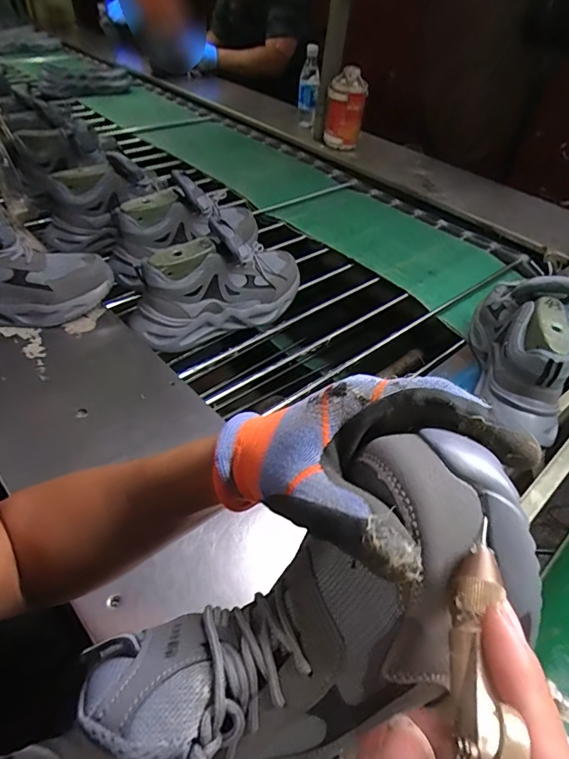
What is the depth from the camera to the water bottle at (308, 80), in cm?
128.9
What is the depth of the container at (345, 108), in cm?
119.5
